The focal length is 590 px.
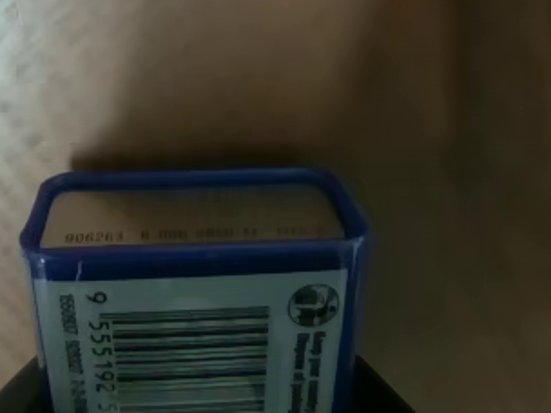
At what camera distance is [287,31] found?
0.259ft

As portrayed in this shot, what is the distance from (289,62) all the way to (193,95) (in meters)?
0.014

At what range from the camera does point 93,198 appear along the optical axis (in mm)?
72

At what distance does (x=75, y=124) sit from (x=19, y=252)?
2.3 cm

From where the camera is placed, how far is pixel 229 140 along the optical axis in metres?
0.084

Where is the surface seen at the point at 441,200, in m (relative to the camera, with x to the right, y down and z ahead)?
(0.026, -0.001, 0.097)

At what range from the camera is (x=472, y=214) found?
0.099m

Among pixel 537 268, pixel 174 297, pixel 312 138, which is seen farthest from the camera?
pixel 537 268

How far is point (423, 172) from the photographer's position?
94mm

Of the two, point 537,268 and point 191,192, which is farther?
point 537,268

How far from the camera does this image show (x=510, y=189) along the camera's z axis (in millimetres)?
98

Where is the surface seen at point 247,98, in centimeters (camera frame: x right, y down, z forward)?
(-0.4, -1.5, 8.2)

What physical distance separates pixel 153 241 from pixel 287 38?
0.111 feet

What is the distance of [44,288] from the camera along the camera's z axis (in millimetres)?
61

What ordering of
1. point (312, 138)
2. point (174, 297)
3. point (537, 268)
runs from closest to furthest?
point (174, 297), point (312, 138), point (537, 268)

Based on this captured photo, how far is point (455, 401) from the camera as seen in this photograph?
12.0cm

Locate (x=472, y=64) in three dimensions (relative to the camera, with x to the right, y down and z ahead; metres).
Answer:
(0.027, -0.020, 0.087)

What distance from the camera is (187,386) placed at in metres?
0.070

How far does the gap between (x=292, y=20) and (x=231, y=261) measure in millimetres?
34

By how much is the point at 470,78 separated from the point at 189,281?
0.169 ft

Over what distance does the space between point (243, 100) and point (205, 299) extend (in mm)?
30

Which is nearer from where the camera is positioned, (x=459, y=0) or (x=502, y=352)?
(x=459, y=0)
